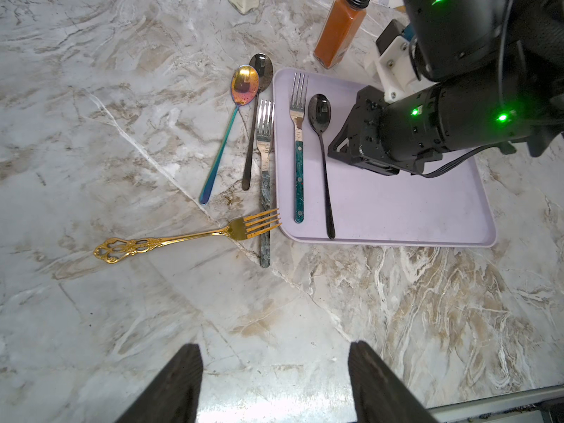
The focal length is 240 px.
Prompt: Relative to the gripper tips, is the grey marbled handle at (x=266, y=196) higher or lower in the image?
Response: The grey marbled handle at (x=266, y=196) is higher in the image.

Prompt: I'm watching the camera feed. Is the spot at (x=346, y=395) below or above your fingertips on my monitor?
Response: In the image, the spot at (x=346, y=395) is below the fingertips.

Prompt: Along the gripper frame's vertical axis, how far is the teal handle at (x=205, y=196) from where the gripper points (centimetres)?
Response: The gripper's vertical error to the teal handle at (x=205, y=196), expressed in its own frame, is 2.1 centimetres down.

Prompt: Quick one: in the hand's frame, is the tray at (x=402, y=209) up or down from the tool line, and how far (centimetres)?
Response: The TCP, moving up or down in the gripper frame to center on the tray at (x=402, y=209), needs to go 6.4 centimetres down.

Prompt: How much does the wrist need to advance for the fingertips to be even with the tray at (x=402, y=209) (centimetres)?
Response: Moving straight along its axis, the tool tip reaches the level of the tray at (x=402, y=209) after 27.3 centimetres.

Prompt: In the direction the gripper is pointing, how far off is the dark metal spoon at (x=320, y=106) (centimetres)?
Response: In the pointing direction, the distance still to close between the jaws and the dark metal spoon at (x=320, y=106) is 32.6 centimetres.

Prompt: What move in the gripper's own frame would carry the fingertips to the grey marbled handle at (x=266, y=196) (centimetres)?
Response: Using the gripper's own axes, the move from the fingertips to the grey marbled handle at (x=266, y=196) is 1.5 centimetres to the left, 2.6 centimetres down and 22.6 centimetres forward.

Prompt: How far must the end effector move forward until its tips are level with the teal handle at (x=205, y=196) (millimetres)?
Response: In the gripper's forward direction, the gap from the tips to the teal handle at (x=205, y=196) measures 213 millimetres.

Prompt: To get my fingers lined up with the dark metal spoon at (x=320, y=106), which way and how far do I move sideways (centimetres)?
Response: With respect to the gripper tips, the lateral displacement of the dark metal spoon at (x=320, y=106) is 6.4 centimetres to the right.

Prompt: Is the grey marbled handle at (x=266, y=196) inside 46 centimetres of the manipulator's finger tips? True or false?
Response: true

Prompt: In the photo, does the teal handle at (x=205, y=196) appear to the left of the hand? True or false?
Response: true

